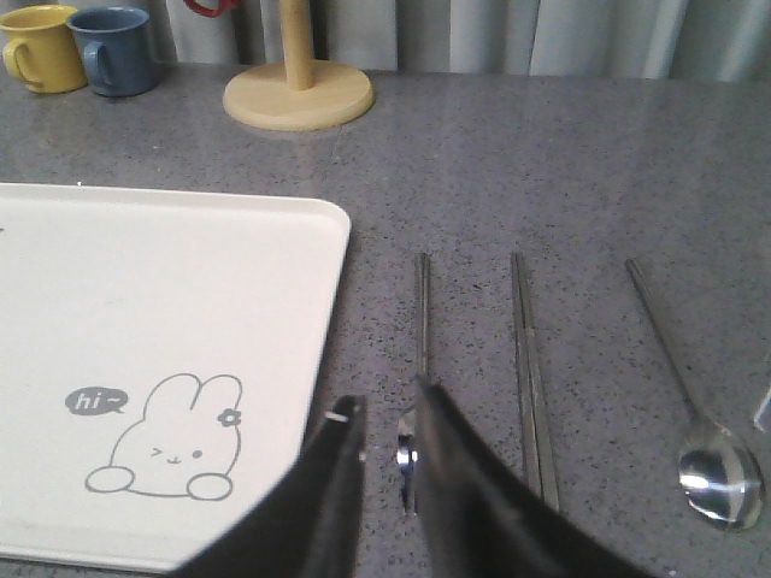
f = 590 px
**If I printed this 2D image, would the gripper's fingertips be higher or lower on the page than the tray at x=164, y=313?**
Lower.

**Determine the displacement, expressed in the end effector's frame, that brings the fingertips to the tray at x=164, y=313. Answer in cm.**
14 centimetres to the left / 8 centimetres down / 23 centimetres forward.

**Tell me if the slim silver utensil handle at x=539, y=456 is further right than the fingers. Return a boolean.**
True

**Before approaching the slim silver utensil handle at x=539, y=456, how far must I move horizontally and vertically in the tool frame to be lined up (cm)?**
7 centimetres to the right / 11 centimetres down.

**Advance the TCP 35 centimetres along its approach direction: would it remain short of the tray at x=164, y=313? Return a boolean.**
False

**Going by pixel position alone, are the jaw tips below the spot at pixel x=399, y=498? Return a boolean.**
False.

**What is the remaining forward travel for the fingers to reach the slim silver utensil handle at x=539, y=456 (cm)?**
Approximately 14 centimetres.

